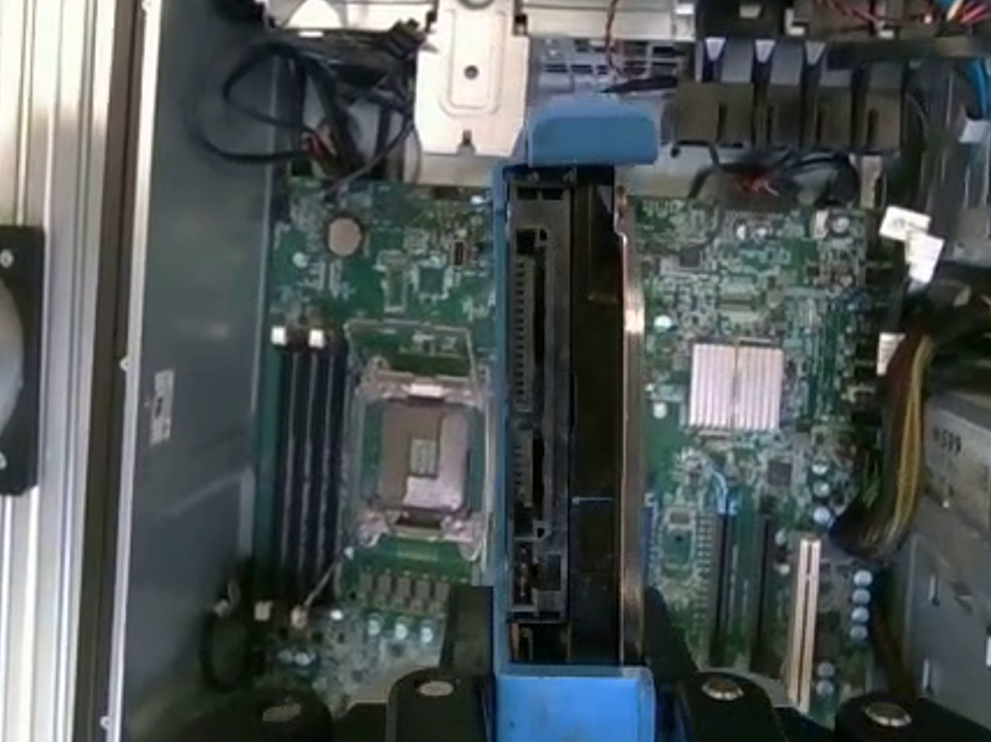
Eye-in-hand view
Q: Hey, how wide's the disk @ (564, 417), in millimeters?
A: About 14 millimeters across.
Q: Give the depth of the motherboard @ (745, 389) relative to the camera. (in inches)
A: The motherboard @ (745, 389) sits about 18 inches away.
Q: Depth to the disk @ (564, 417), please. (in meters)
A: About 0.11 meters.
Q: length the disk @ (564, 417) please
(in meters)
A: Around 0.06 meters, longest side.
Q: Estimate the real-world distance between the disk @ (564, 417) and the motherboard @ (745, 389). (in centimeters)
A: ~37 centimeters
